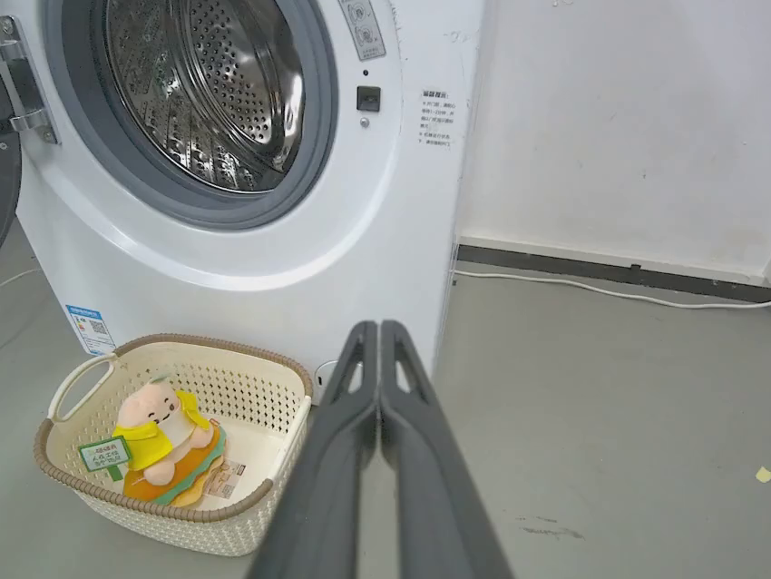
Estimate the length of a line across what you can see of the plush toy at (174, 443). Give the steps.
Physical span ≈ 14.0 cm
Opposite edges: (115, 429), (222, 456)
Span in the image = √((222 − 115)² + (456 − 429)²) = 110 px
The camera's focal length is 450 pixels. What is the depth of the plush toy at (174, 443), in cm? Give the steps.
Distance from the camera = focal length × physical span / span in the image = 450 × 14.0 / 110 = 57.3 cm
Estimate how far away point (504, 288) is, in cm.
101.2
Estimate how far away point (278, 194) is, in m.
0.510
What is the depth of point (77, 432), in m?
0.553
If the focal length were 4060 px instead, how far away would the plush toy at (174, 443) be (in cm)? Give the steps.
Distance from the camera = focal length × physical span / span in the image = 4060 × 14.0 / 110 = 516.7 cm
